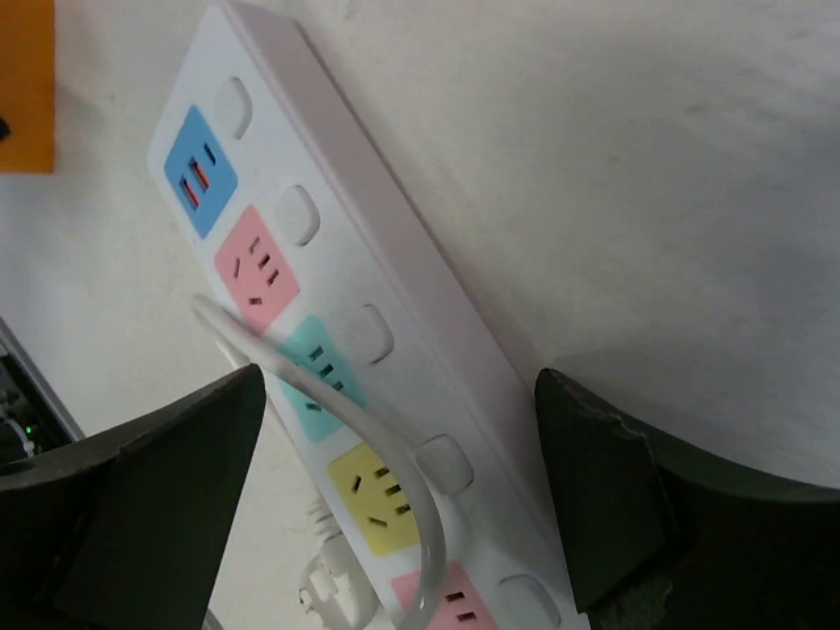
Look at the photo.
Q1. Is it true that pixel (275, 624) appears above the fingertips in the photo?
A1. nope

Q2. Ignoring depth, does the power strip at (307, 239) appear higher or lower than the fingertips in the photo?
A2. higher

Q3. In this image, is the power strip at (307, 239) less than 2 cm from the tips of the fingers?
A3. nope

